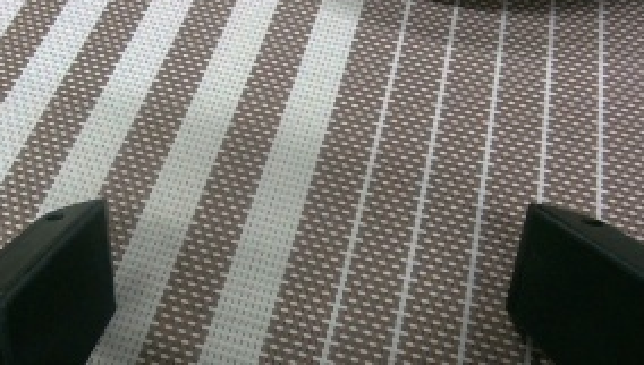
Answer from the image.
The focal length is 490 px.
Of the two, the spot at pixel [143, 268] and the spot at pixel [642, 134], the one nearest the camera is the spot at pixel [143, 268].
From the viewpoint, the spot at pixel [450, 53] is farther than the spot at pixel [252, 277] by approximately 3.3 centimetres.
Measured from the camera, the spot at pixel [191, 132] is 11.5 centimetres away.
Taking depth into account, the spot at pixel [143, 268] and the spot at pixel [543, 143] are 9.6 centimetres apart.
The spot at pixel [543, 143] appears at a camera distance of 12.3 centimetres.
